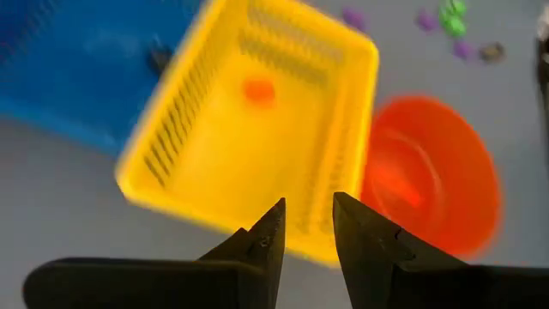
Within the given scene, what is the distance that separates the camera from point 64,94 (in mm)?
173

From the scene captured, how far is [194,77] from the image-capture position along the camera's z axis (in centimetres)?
16.2

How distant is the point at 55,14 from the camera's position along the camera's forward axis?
0.185 metres

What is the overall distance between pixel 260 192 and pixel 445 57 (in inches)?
10.63

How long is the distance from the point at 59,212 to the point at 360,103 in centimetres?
19.0

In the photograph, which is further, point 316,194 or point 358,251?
point 316,194

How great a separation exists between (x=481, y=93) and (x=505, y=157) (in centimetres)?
7.6

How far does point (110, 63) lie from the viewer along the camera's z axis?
0.188m

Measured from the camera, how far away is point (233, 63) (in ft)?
0.708

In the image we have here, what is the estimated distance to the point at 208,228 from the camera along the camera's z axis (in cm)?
17.7

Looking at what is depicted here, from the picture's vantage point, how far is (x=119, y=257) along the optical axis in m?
0.157

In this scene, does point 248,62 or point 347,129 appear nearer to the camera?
point 347,129

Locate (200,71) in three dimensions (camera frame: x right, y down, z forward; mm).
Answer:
(-47, -52, 169)

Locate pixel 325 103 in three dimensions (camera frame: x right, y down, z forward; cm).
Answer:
(3.9, -4.4, 22.5)

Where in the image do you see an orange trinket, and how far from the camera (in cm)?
(256,90), 20.1 cm

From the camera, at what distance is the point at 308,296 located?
0.183 m

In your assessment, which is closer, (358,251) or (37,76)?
(358,251)
